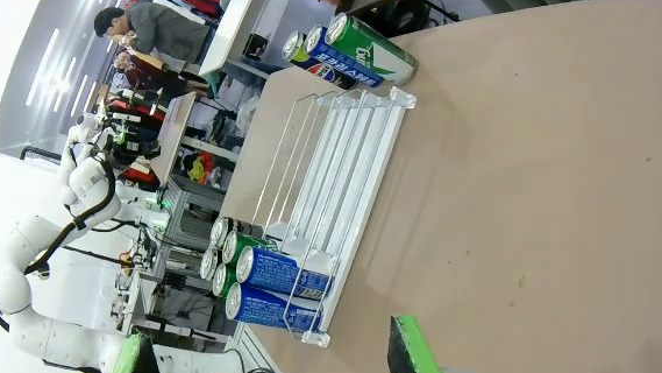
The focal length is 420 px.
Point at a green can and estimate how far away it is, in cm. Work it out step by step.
Pixel: (223, 280)
Endpoints: (216, 295), (230, 267)
Size in pixels = sqrt((230 - 216)**2 + (295 - 267)**2) = 31 px
Physical size ~ 4.9 cm
Depth = focal length * physical size / size in pixels = 420 * 4.9 / 31 = 66.4 cm
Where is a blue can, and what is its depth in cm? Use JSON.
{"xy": [317, 50], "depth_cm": 60.7}
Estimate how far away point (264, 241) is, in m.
0.649
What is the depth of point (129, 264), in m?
2.955
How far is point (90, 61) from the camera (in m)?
5.714
